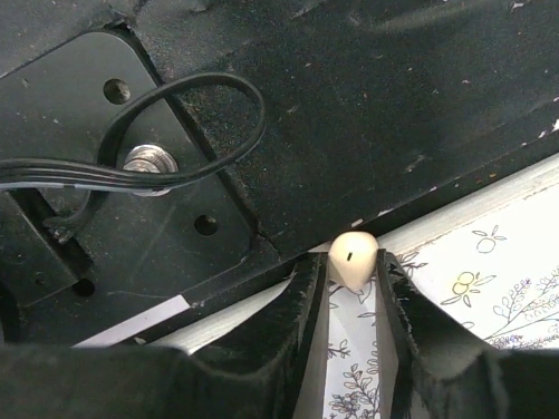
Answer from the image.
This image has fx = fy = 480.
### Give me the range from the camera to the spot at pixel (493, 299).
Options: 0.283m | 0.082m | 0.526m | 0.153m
0.153m

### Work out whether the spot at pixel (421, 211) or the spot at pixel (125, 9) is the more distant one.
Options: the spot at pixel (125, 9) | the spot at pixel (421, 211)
the spot at pixel (421, 211)

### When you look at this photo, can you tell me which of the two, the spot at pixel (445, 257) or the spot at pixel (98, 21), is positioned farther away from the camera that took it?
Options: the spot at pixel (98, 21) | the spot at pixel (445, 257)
the spot at pixel (445, 257)

